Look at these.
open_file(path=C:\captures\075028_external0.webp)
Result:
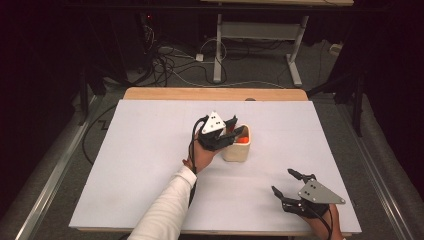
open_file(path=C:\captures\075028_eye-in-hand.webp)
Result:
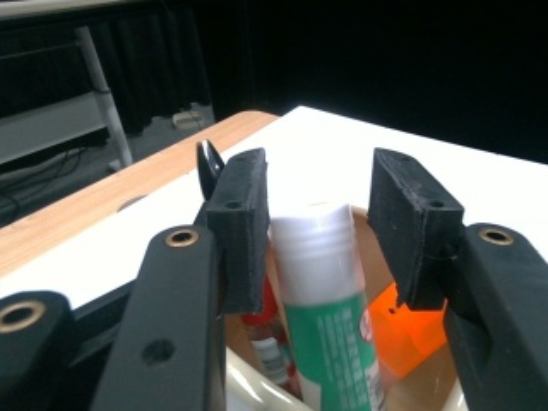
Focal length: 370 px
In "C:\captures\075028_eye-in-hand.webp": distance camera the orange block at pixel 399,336 Its depth is about 4.5 inches.
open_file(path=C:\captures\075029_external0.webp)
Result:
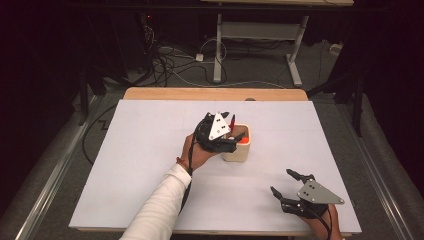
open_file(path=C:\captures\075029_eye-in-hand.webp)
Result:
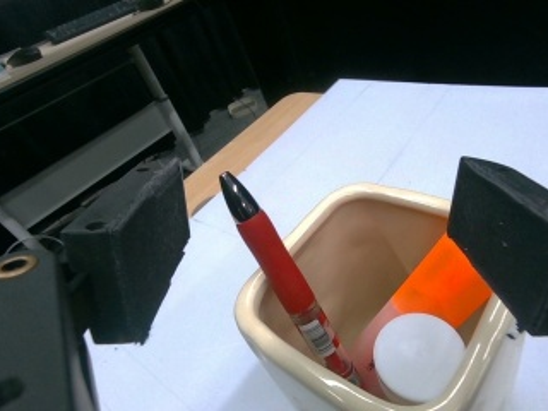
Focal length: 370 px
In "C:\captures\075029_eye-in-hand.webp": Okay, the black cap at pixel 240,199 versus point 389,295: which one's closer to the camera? the black cap at pixel 240,199
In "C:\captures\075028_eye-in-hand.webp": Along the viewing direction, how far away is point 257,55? The camera is 45.3 inches from point 257,55.
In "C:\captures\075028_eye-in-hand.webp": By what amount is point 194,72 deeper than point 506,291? I'd say 84.0 inches.
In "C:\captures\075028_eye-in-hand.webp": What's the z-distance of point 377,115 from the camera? Roughly 38.3 inches.
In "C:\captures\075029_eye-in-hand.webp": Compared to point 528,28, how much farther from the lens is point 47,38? Approximately 26.0 inches.
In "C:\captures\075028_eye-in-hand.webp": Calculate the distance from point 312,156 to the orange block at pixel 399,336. Approximately 11.6 inches.
